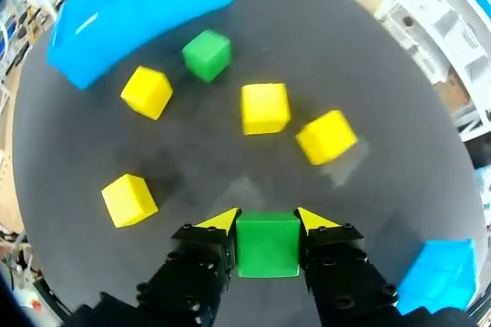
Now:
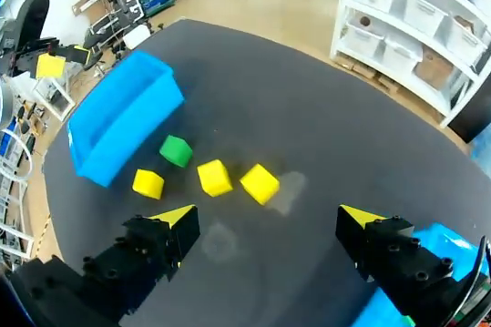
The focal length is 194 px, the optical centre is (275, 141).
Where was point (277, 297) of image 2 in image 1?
[301, 294]
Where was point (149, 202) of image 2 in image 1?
[140, 121]
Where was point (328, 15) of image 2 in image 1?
[367, 1]
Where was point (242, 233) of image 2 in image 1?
[280, 200]
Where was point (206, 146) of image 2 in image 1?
[249, 63]
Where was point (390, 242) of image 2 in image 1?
on the gripper
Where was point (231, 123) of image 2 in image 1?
[290, 48]
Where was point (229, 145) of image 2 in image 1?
[283, 72]
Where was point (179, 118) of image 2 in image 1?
[221, 20]
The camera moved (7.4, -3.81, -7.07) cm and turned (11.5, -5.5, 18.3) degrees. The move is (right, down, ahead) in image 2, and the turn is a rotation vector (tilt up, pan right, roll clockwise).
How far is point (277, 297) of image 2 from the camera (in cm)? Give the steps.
In image 1: (301, 294)
Lens distortion: too large to triangulate
Estimated depth ≈ 16.4 cm
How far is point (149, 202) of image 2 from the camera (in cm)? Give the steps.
In image 1: (140, 121)
Lens distortion: too large to triangulate
Estimated depth ≈ 22.3 cm
